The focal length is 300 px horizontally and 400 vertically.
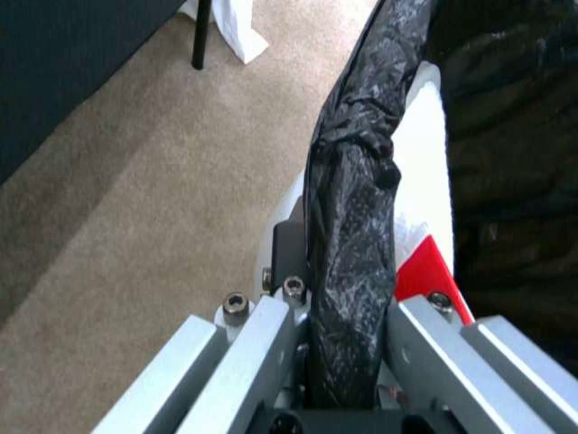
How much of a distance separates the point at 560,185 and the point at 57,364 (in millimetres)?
523

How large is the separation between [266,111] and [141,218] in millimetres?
327

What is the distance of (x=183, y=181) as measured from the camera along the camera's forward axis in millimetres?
533

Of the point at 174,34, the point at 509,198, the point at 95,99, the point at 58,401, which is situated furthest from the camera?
the point at 174,34

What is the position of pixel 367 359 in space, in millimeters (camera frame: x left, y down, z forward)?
(-22, 30, 81)

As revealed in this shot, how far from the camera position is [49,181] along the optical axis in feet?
1.464

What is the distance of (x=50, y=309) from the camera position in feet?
1.284

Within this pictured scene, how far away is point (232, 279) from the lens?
1.649ft

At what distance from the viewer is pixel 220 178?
0.565 m

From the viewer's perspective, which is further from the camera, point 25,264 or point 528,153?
point 25,264

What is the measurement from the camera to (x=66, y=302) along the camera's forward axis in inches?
15.77

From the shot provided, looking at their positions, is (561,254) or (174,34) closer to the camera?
(561,254)

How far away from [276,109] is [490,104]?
1.796 ft

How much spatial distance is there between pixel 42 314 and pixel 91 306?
55 millimetres

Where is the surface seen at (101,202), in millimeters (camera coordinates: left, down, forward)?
(295, -15, 465)

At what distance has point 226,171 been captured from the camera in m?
0.576

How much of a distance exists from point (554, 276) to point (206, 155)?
0.518 meters

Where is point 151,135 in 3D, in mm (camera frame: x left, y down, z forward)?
(251, -111, 541)

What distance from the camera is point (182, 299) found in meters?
0.460

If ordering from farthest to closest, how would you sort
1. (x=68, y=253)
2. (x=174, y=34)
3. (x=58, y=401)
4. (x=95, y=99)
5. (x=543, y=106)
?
1. (x=174, y=34)
2. (x=95, y=99)
3. (x=68, y=253)
4. (x=58, y=401)
5. (x=543, y=106)

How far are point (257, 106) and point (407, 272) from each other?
0.565 metres

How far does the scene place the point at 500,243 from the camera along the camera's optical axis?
0.208m

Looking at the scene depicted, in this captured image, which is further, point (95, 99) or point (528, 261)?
point (95, 99)
